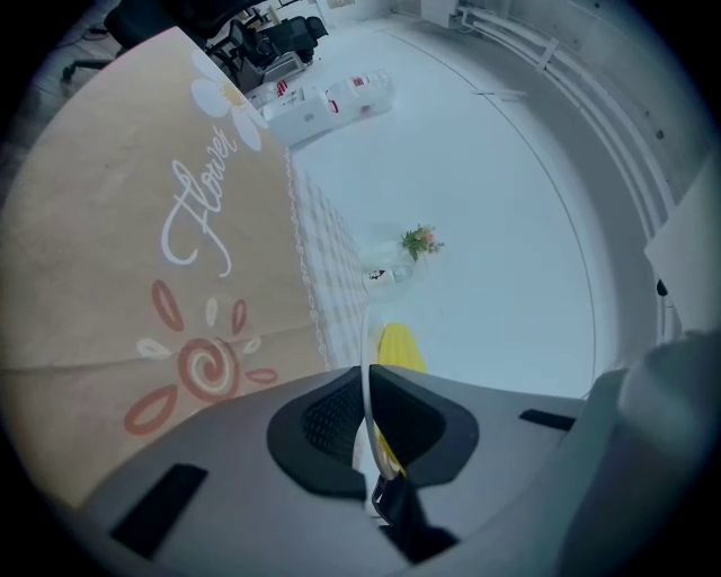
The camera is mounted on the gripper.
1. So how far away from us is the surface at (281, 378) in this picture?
135 mm
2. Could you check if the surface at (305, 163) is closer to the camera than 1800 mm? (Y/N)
Y
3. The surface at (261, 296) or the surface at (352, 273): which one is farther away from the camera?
the surface at (352, 273)
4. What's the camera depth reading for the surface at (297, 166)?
344 mm
